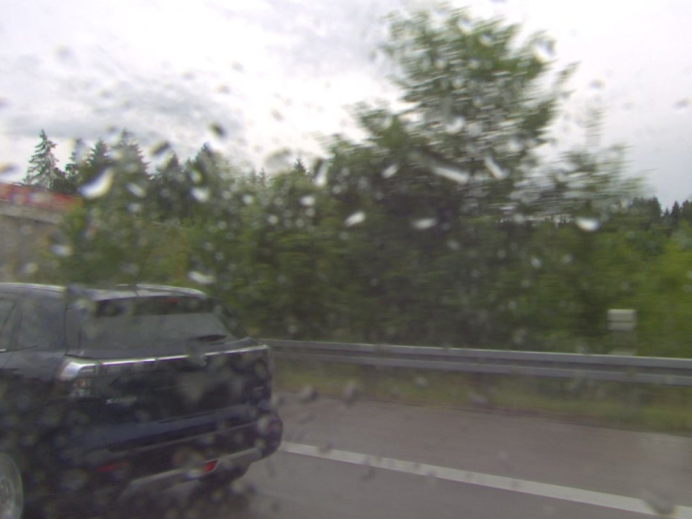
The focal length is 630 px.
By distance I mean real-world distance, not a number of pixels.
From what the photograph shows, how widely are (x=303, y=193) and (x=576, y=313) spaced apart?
24.6 ft

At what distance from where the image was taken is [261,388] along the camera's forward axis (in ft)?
9.52

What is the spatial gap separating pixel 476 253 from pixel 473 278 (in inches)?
56.0

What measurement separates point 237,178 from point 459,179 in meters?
6.84

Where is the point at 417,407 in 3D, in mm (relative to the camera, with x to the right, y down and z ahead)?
(1003, 1997, 8657)

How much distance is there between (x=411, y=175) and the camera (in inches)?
486

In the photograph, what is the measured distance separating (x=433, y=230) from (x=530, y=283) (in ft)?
7.33

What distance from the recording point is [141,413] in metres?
3.06

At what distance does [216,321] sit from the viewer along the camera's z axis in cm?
293

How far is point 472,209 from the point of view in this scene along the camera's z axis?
12766 millimetres

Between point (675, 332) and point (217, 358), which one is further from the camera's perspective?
point (675, 332)

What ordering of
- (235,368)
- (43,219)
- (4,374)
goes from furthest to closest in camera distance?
(43,219), (4,374), (235,368)

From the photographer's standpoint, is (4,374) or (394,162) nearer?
(4,374)

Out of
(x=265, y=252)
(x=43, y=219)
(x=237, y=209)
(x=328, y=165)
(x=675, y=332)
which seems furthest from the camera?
(x=43, y=219)

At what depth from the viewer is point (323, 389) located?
10.6 feet

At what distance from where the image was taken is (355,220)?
46.2 feet

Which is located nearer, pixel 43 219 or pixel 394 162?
pixel 394 162

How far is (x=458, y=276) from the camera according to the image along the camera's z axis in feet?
39.6

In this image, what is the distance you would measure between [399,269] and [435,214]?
6.80 feet

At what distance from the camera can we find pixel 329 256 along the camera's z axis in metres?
14.7

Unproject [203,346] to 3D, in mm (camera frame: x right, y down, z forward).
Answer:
(-640, 384, 2972)

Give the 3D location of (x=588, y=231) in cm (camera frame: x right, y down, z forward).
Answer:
(465, -53, 1155)

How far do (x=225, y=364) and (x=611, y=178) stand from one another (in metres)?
9.59
